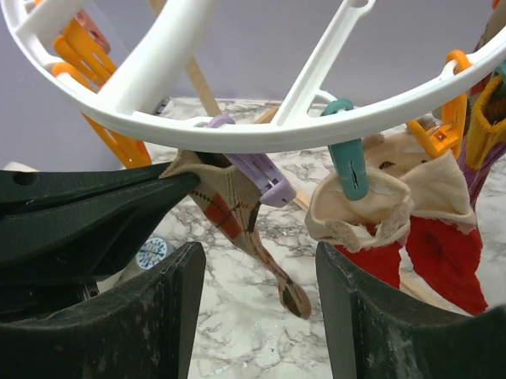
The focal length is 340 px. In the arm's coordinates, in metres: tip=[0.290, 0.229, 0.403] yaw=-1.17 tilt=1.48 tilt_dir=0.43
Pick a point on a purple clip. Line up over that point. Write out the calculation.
Purple clip: pixel (255, 175)
Going straight down, the gripper lands at: (342, 376)
Error right in the image ≈ 0.000 m
Error up in the image ≈ 0.039 m
Image right, in the arm's axes = (cos(yaw), sin(yaw)) = (cos(-1.17), sin(-1.17)) = (0.390, -0.921)
Image up, in the arm's axes = (-sin(yaw), cos(yaw)) = (0.921, 0.390)
Move = error right × image right + error up × image up = 0.000 × (0.390, -0.921) + 0.039 × (0.921, 0.390) = (0.036, 0.015) m
New position = tip + move = (0.290, 0.229) + (0.036, 0.015) = (0.326, 0.244) m
Length of the move = √(0.036² + 0.015²) = 0.039 m
Lined up before moving (within 0.02 m)? 0.039 ≥ 0.02, so no
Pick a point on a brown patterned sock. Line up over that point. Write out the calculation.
Brown patterned sock: pixel (238, 213)
Going straight down, the gripper lands at: (342, 376)
Error right in the image ≈ -0.022 m
Error up in the image ≈ 0.043 m
Image right, in the arm's axes = (cos(yaw), sin(yaw)) = (cos(-1.17), sin(-1.17)) = (0.390, -0.921)
Image up, in the arm's axes = (-sin(yaw), cos(yaw)) = (0.921, 0.390)
Move = error right × image right + error up × image up = -0.022 × (0.390, -0.921) + 0.043 × (0.921, 0.390) = (0.031, 0.037) m
New position = tip + move = (0.290, 0.229) + (0.031, 0.037) = (0.321, 0.266) m
Length of the move = √(0.031² + 0.037²) = 0.048 m
Lined up before moving (within 0.02 m)? 0.048 ≥ 0.02, so no
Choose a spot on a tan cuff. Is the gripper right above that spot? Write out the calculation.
Tan cuff: pixel (379, 204)
Going straight down, the gripper lands at: (342, 376)
Error right in the image ≈ 0.060 m
Error up in the image ≈ 0.041 m
Image right, in the arm's axes = (cos(yaw), sin(yaw)) = (cos(-1.17), sin(-1.17)) = (0.390, -0.921)
Image up, in the arm's axes = (-sin(yaw), cos(yaw)) = (0.921, 0.390)
Move = error right × image right + error up × image up = 0.060 × (0.390, -0.921) + 0.041 × (0.921, 0.390) = (0.061, -0.039) m
New position = tip + move = (0.290, 0.229) + (0.061, -0.039) = (0.351, 0.190) m
Length of the move = √(0.061² + (-0.039)²) = 0.072 m
Lined up (within 0.02 m)? 0.072 ≥ 0.02, so no
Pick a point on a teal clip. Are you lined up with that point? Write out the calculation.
Teal clip: pixel (349, 162)
Going straight down, the gripper lands at: (342, 376)
Error right in the image ≈ 0.046 m
Error up in the image ≈ 0.045 m
Image right, in the arm's axes = (cos(yaw), sin(yaw)) = (cos(-1.17), sin(-1.17)) = (0.390, -0.921)
Image up, in the arm's axes = (-sin(yaw), cos(yaw)) = (0.921, 0.390)
Move = error right × image right + error up × image up = 0.046 × (0.390, -0.921) + 0.045 × (0.921, 0.390) = (0.059, -0.025) m
New position = tip + move = (0.290, 0.229) + (0.059, -0.025) = (0.349, 0.204) m
Length of the move = √(0.059² + (-0.025)²) = 0.064 m
Lined up (within 0.02 m)? 0.064 ≥ 0.02, so no
